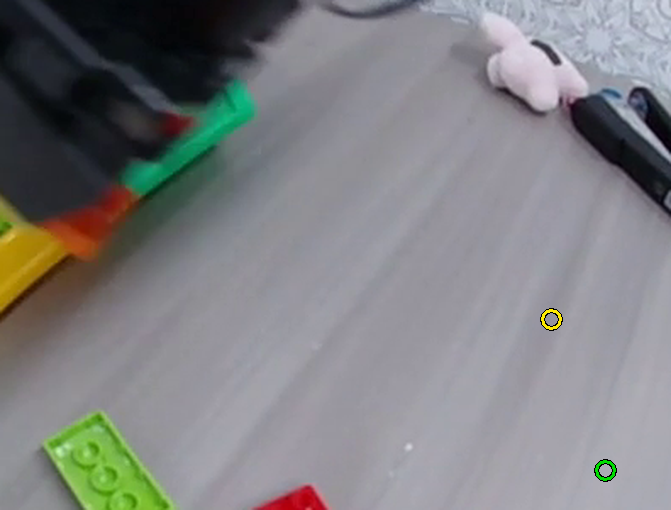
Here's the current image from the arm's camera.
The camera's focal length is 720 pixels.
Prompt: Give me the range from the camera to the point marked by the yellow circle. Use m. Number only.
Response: 0.38

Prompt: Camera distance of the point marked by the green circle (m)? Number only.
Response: 0.31

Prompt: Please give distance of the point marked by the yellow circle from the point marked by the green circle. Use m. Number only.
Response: 0.10

